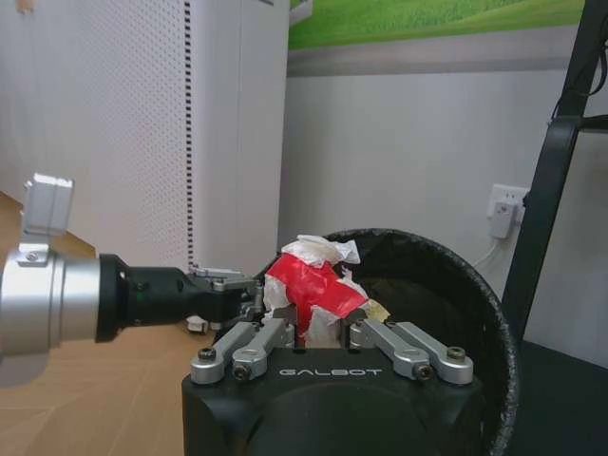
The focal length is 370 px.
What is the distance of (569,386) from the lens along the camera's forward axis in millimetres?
731

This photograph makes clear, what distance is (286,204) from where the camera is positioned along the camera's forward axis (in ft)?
4.486

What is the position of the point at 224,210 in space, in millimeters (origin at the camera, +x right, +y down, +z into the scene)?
(-181, -51, 892)

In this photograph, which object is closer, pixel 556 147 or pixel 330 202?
pixel 556 147

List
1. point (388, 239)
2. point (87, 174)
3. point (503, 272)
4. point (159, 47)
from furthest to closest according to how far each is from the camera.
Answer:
point (87, 174), point (503, 272), point (159, 47), point (388, 239)

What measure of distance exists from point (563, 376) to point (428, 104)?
27.53 inches

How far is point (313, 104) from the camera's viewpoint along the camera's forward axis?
1.208 meters

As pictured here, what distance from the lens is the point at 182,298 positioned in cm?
32.8

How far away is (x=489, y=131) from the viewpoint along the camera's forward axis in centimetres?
89.4

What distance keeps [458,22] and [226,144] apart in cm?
63.5

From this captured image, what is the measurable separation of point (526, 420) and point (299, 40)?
3.833 feet

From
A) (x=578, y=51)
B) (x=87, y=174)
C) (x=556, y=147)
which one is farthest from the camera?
(x=87, y=174)

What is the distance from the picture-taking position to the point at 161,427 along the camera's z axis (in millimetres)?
682

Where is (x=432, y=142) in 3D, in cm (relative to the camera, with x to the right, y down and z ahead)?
(35.3, -23.6, 98.6)

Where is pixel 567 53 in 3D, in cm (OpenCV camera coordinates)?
(56.0, -37.4, 77.2)

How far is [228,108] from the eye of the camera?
2.723 feet

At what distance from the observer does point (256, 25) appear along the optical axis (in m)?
0.837

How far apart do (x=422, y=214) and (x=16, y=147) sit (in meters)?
1.777

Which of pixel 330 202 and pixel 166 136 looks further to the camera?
pixel 330 202

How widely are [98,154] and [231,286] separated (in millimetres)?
950

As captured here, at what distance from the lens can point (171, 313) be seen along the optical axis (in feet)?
1.060

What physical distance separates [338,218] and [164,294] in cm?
94.7
